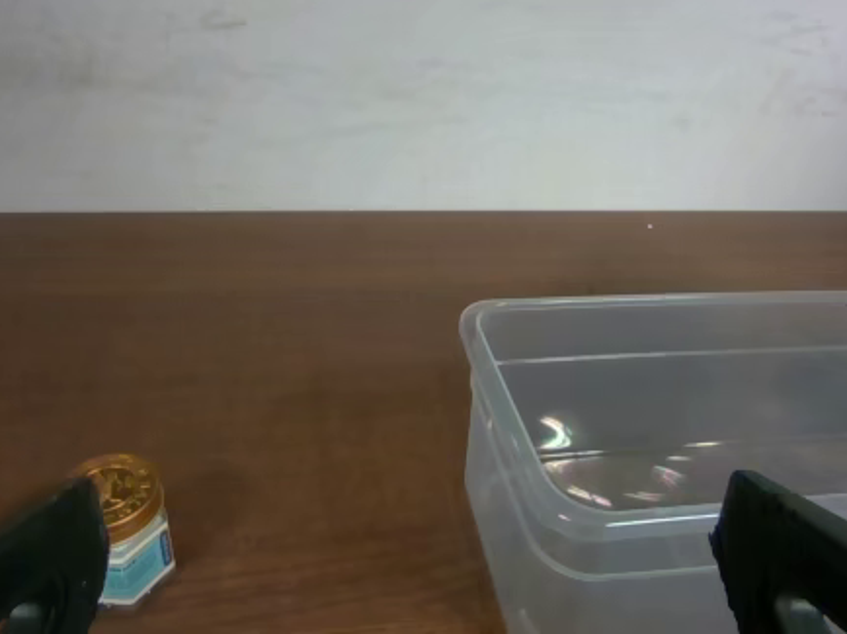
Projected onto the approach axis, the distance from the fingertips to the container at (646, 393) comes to 20.3 centimeters.
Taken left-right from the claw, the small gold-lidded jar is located 11.6 centimeters left.
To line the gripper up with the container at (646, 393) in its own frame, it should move 12.1 centimeters right and 12.6 centimeters down.
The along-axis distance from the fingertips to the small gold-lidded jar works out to 11.9 centimeters.
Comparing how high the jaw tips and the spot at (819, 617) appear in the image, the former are higher.
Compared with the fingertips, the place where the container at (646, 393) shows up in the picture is higher.
